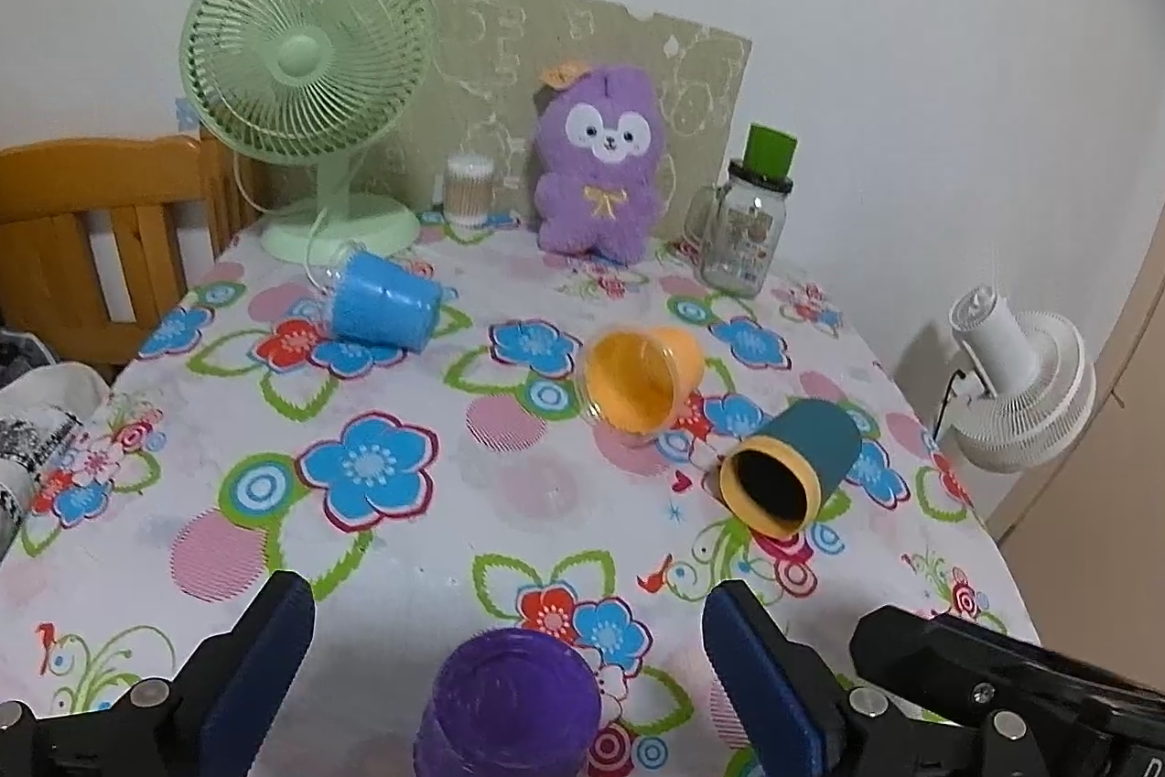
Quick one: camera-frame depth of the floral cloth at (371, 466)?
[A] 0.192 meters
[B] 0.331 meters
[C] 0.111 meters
[B] 0.331 meters
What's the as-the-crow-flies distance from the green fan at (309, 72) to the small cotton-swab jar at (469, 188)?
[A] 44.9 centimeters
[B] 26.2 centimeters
[B] 26.2 centimeters
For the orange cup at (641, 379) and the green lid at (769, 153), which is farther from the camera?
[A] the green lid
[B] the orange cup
[A] the green lid
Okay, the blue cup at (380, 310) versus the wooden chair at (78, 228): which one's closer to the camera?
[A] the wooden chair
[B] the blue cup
[B] the blue cup
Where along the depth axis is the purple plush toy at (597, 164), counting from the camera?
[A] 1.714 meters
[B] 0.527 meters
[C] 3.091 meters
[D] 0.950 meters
[B] 0.527 meters
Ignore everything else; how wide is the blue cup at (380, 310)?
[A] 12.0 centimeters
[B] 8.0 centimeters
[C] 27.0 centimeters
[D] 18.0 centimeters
[B] 8.0 centimeters
